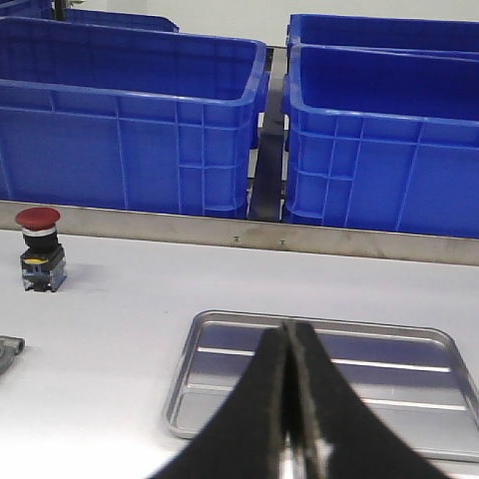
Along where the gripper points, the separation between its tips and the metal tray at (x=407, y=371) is 248 millimeters.
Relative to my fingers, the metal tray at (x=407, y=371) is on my right.
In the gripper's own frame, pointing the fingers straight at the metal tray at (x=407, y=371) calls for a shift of 102 millimeters right and 187 millimeters down.
